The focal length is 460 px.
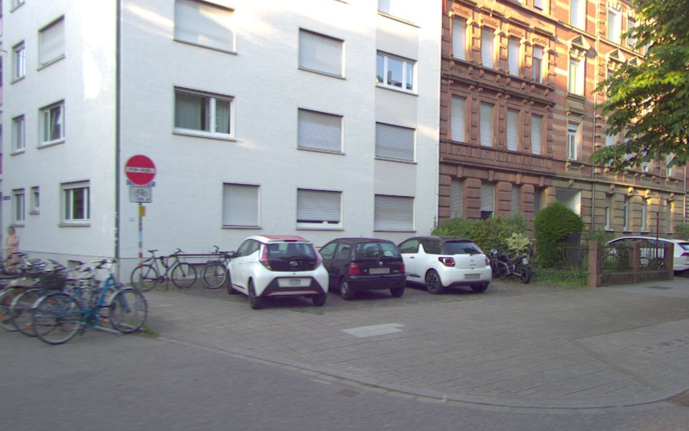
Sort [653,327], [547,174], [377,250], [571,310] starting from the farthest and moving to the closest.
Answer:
[547,174]
[377,250]
[571,310]
[653,327]

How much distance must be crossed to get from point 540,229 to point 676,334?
27.6ft

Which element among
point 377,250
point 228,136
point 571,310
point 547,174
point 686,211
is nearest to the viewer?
point 571,310

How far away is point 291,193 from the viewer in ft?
53.9

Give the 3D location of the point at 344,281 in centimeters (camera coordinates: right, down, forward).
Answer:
(-3, 151, 1099)

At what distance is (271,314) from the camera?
866 centimetres

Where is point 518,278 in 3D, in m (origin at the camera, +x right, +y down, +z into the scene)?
(5.64, 1.99, 15.35)

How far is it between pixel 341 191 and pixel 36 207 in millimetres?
11235

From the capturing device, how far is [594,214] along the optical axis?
2763 cm

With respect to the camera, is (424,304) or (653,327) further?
(424,304)

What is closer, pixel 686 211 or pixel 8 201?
pixel 8 201

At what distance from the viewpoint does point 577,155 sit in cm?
2685

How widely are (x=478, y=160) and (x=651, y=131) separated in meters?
8.11

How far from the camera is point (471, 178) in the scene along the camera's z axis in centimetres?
2176

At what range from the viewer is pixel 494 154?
74.4 feet

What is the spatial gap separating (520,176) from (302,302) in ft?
57.1

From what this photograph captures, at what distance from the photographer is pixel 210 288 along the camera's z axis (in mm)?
11784

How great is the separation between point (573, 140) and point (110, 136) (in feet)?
78.5

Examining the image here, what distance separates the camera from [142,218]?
44.4ft

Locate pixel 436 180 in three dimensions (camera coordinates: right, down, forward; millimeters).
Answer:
(3989, -1455, 20562)

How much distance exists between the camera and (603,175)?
92.6 feet

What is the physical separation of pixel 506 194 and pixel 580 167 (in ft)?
22.6

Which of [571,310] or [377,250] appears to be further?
[377,250]
